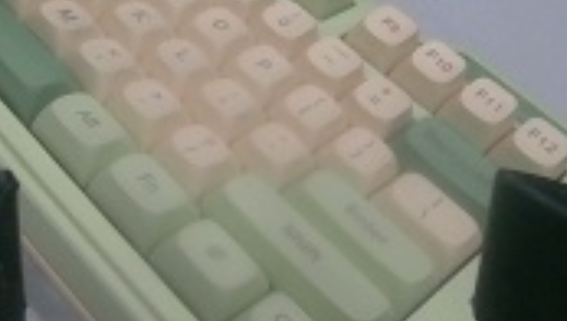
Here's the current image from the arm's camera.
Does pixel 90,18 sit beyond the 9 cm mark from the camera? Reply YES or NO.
YES.
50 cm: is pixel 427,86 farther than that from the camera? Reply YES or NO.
NO.
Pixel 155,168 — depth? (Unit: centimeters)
Roughly 16.7 cm.
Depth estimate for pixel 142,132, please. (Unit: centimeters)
17.6 cm or so.
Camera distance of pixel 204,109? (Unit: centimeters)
I'd say 18.7 cm.
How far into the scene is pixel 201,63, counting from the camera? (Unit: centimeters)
Maybe 19.6 cm.
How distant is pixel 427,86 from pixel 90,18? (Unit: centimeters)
Best guess: 10.0 cm.
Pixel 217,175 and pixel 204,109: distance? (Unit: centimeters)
Approximately 2.3 cm.
